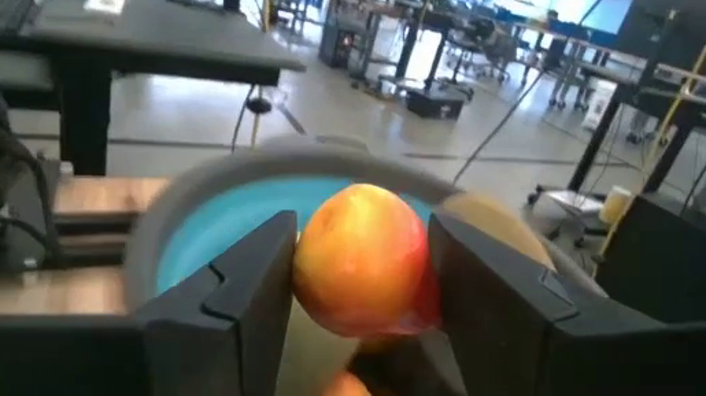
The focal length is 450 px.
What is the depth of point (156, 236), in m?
0.16
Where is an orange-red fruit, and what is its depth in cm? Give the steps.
Location: (365, 281)
Edge pixels: (358, 185), (369, 336)
Apparent span = sqrt((369 - 358)^2 + (336 - 185)^2) = 151 px
Physical span ≈ 2.9 cm
Distance = focal length * physical span / apparent span = 450 * 2.9 / 151 = 8.6 cm
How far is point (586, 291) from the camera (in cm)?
6.7
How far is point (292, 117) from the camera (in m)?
3.45
